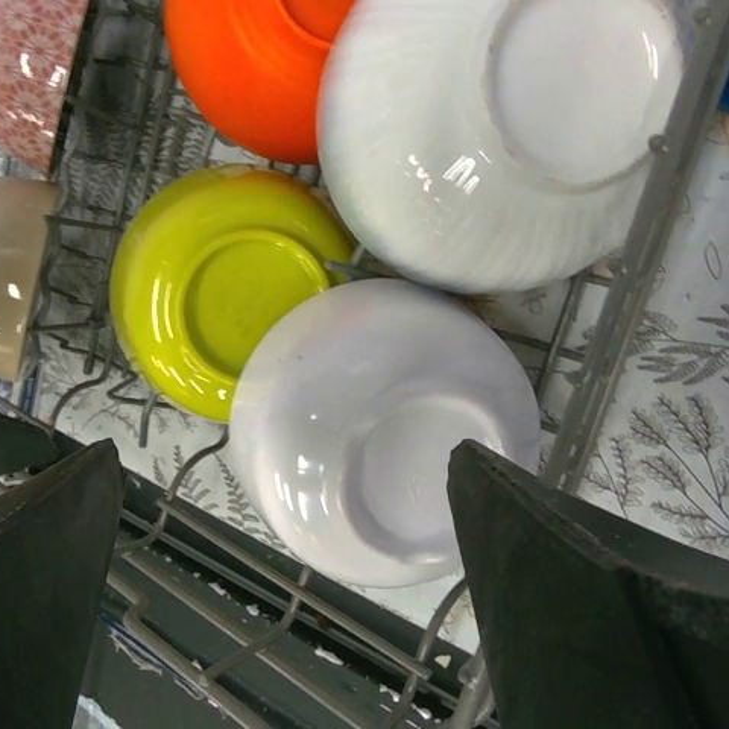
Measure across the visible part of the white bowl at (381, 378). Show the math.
Real span ≈ 9.5 cm
Opposite edges: (290, 548), (466, 311)
Span in the image = √((466 - 290)² + (548 - 311)²) = 295 px
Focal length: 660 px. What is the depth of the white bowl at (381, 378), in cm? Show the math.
Distance from the camera = focal length · real span / span in the image = 660 · 9.5 / 295 = 21.3 cm
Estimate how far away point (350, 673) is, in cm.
31.3
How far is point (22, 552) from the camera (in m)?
0.09
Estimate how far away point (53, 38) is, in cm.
30.1
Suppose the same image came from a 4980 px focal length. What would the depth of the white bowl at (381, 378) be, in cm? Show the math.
Distance from the camera = focal length · real span / span in the image = 4980 · 9.5 / 295 = 160.4 cm
